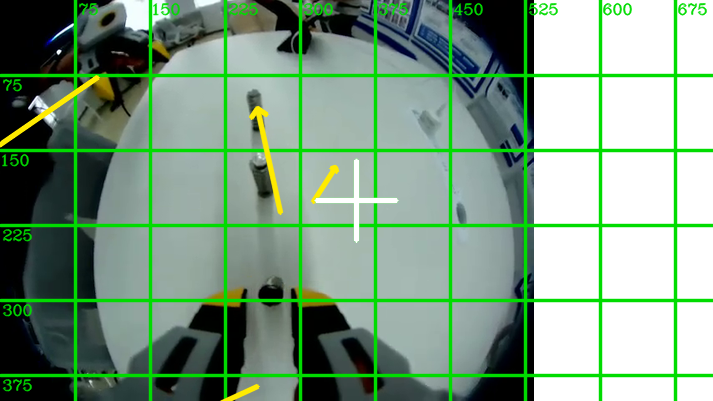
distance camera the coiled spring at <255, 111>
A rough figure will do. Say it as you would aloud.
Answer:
Seventeen centimetres.
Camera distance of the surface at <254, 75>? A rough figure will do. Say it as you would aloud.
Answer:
Twenty-six centimetres.
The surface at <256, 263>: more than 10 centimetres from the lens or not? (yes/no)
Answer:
Yes.
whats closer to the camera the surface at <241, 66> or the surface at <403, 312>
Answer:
The surface at <403, 312>.
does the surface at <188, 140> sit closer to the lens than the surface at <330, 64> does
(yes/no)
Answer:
Yes.
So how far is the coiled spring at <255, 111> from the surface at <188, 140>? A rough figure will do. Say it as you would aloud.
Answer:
Ten centimetres.
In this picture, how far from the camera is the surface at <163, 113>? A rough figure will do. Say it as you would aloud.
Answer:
Twenty-four centimetres.
